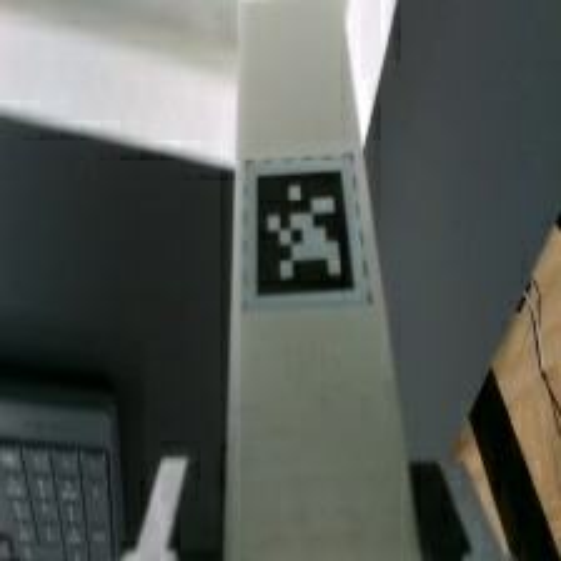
<question>What's the 3D distance pixel column 88, row 534 to pixel column 166, row 93 (inches)? Tell me briefly.</question>
<answer>Around 9.1 inches, point to point.</answer>
<question>dist pixel column 98, row 401 to pixel column 437, row 133 (inches)? Tell me briefly.</question>
<answer>I'd say 9.5 inches.</answer>
<question>Can you tell how far pixel column 88, row 534 is from the camera (inches)? Tell me briefly.</question>
<answer>That's 12.4 inches.</answer>
<question>Estimate how far from the lens pixel column 416, row 131 is. I need it in inches. Tell me briefly.</question>
<answer>Looks like 9.2 inches.</answer>
<question>With pixel column 43, row 58 as zero, what's the depth of pixel column 437, row 133 (inches)? Tell me briefly.</question>
<answer>The gap is 2.3 inches.</answer>
<question>Pixel column 33, row 289 and pixel column 416, row 131: distance (inches)? Tell me briefly.</question>
<answer>~9.4 inches</answer>
